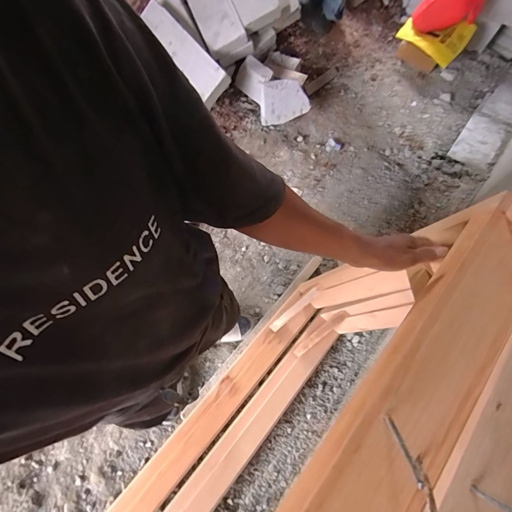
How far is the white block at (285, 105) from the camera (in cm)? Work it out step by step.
Edge pixels: (259, 104), (310, 104)
True span ≈ 26.7 cm
Span in pixels = 310 - 259 = 51 px
Focal length ≈ 310 px
Depth = focal length · true span / span in pixels = 310 · 26.7 / 51 = 162.3 cm
